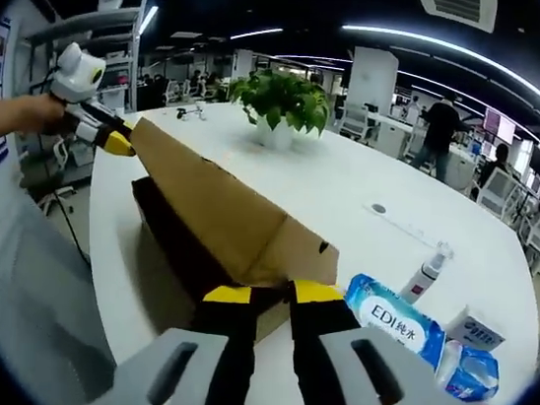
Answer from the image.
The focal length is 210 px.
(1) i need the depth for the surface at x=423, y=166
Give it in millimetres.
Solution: 2193 mm
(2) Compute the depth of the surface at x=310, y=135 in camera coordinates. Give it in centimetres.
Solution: 99.9 cm
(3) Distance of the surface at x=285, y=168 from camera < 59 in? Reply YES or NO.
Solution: YES
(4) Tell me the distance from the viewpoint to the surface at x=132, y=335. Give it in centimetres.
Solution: 17.1 cm
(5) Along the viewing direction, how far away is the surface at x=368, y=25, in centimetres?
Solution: 259.1 cm
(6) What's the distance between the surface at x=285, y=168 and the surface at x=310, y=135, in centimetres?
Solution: 48.3 cm
